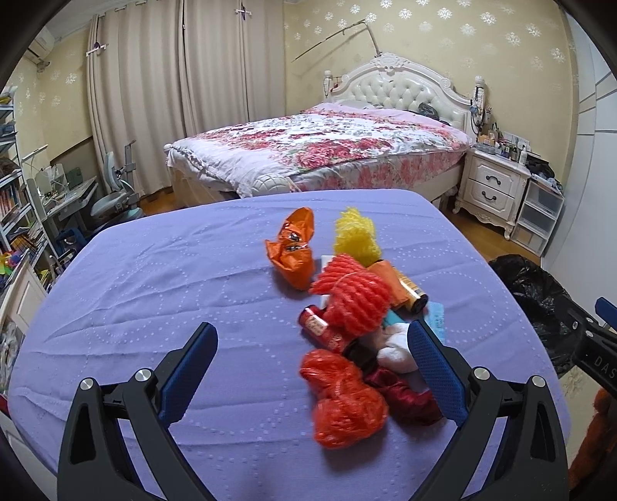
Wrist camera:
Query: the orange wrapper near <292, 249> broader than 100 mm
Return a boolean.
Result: False
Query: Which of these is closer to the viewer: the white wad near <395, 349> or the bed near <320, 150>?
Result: Pretty sure it's the white wad.
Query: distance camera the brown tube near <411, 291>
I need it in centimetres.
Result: Close to 20.9 cm.
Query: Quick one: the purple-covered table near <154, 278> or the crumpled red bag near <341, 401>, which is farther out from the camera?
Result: It's the purple-covered table.
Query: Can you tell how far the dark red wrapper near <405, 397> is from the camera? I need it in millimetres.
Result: Roughly 133 mm from the viewpoint.
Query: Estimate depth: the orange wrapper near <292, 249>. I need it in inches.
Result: About 9.8 in from the camera.
